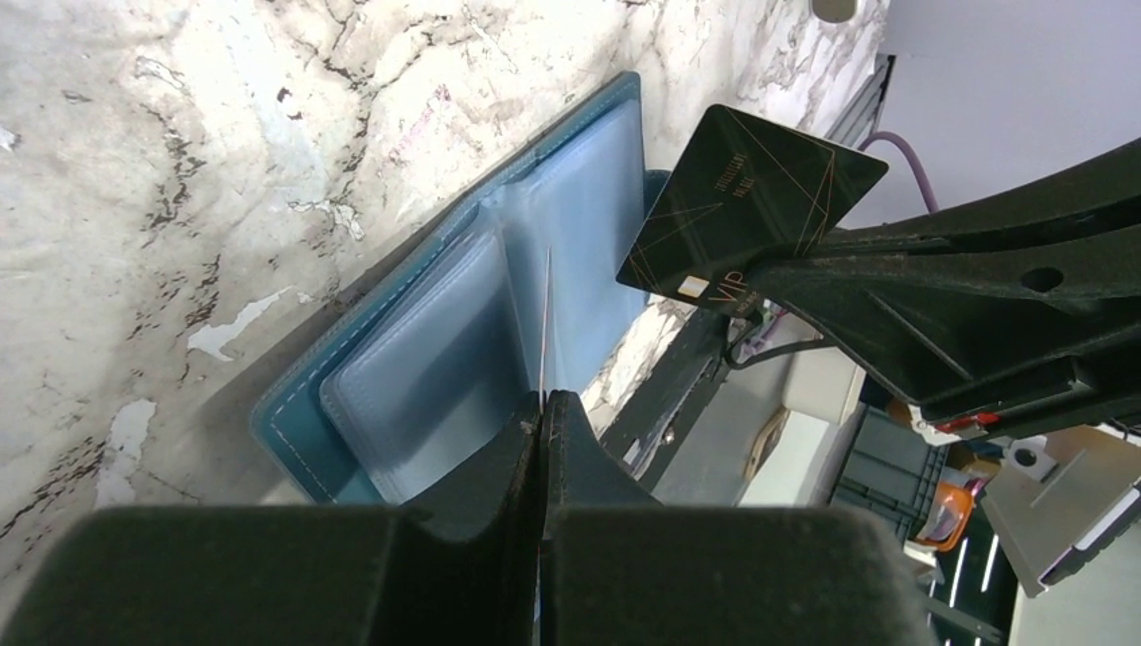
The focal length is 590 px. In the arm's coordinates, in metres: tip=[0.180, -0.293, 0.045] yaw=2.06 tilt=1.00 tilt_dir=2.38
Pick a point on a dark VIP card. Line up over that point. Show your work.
Dark VIP card: pixel (766, 182)
Where the gripper would land: (486, 374)
Offset right in the image ≈ 0.080 m
Offset up in the image ≈ 0.039 m
Image right, in the arm's axes = (cos(yaw), sin(yaw)) = (cos(2.06), sin(2.06)) = (-0.470, 0.883)
Image up, in the arm's axes = (-sin(yaw), cos(yaw)) = (-0.883, -0.470)
Move = offset right * image right + offset up * image up = 0.080 * (-0.470, 0.883) + 0.039 * (-0.883, -0.470) = (-0.072, 0.052) m
New position = tip + move = (0.180, -0.293) + (-0.072, 0.052) = (0.108, -0.241) m
Distance to move = sqrt((-0.072)^2 + 0.052^2) = 0.089 m
Lined up before the move (within 0.02 m)? 0.089 >= 0.02, so no
